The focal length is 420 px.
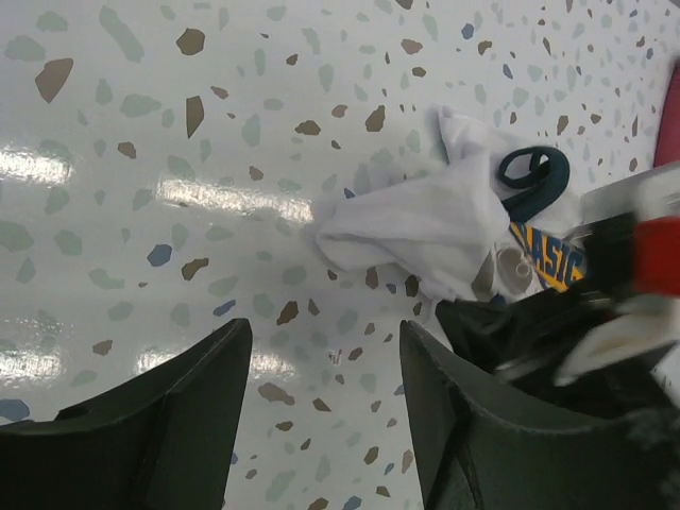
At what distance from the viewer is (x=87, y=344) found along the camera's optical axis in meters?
0.24

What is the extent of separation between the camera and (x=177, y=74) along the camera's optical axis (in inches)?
10.04

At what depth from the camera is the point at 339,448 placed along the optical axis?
329 mm

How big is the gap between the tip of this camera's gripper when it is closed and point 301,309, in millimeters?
160

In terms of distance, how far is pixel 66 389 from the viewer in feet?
0.79

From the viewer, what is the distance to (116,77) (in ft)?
0.79

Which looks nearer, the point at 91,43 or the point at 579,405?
the point at 579,405

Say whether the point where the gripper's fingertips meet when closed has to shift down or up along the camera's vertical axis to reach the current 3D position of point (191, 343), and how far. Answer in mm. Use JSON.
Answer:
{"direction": "down", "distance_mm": 31}

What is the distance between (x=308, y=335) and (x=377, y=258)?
0.252 feet

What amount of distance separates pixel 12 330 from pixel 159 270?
82 mm

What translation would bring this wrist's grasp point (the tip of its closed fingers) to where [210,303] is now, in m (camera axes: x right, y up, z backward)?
(-0.082, -0.005, -0.126)

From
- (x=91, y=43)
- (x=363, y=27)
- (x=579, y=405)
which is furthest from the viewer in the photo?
(x=363, y=27)

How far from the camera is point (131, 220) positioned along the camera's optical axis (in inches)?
9.80

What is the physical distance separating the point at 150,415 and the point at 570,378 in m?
0.16

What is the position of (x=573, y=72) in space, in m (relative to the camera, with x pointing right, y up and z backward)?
(0.237, 0.195, -0.430)

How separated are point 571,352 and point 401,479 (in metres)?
0.25

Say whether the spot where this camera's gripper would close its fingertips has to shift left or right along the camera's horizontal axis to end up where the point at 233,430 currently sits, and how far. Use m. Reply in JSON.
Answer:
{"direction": "left", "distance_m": 0.026}

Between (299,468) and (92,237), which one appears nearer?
(92,237)

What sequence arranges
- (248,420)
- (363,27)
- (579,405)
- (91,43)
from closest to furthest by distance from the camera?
(579,405), (91,43), (248,420), (363,27)

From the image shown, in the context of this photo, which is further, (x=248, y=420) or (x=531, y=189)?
(x=531, y=189)

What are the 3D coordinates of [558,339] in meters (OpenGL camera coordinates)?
(0.089, -0.034, -0.173)

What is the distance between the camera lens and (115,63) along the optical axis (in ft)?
0.78

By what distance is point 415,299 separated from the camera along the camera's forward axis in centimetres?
35.4

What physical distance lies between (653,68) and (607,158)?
0.14 meters

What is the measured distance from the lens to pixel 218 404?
0.353ft

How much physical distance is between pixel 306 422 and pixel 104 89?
25.9 cm

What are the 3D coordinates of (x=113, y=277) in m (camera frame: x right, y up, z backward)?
(-0.140, -0.012, -0.247)
